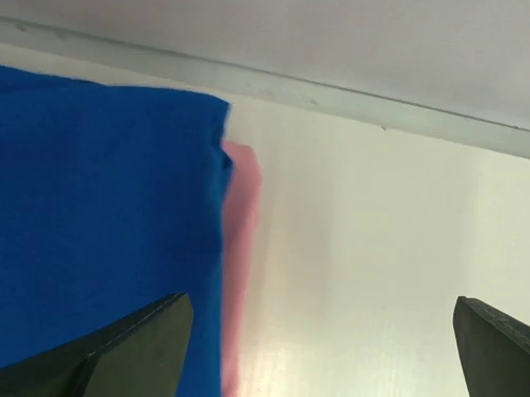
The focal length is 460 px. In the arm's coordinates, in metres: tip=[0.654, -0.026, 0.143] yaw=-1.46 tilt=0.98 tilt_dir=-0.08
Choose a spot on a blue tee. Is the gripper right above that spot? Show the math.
Blue tee: at (42, 227)
Going straight down, the gripper lands at: (269, 295)
Offset right in the image ≈ -0.108 m
Offset up in the image ≈ 0.032 m
Image right, in the arm's axes = (cos(yaw), sin(yaw)) = (cos(-1.46), sin(-1.46)) = (0.111, -0.994)
Image up, in the arm's axes = (-sin(yaw), cos(yaw)) = (0.994, 0.111)
Move = offset right × image right + offset up × image up = -0.108 × (0.111, -0.994) + 0.032 × (0.994, 0.111) = (0.020, 0.111) m
Goal = tip + move = (0.654, -0.026) + (0.020, 0.111) = (0.674, 0.085) m
Length of the move = √(0.020² + 0.111²) = 0.113 m
Lined up (within 0.02 m)? 0.113 ≥ 0.02, so no
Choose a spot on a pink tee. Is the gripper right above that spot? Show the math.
Pink tee: at (244, 205)
Going straight down, the gripper lands at: (269, 295)
Offset right in the image ≈ -0.016 m
Offset up in the image ≈ 0.049 m
Image right, in the arm's axes = (cos(yaw), sin(yaw)) = (cos(-1.46), sin(-1.46)) = (0.111, -0.994)
Image up, in the arm's axes = (-sin(yaw), cos(yaw)) = (0.994, 0.111)
Move = offset right × image right + offset up × image up = -0.016 × (0.111, -0.994) + 0.049 × (0.994, 0.111) = (0.047, 0.021) m
Goal = tip + move = (0.654, -0.026) + (0.047, 0.021) = (0.701, -0.005) m
Length of the move = √(0.047² + 0.021²) = 0.051 m
Lined up (within 0.02 m)? 0.051 ≥ 0.02, so no
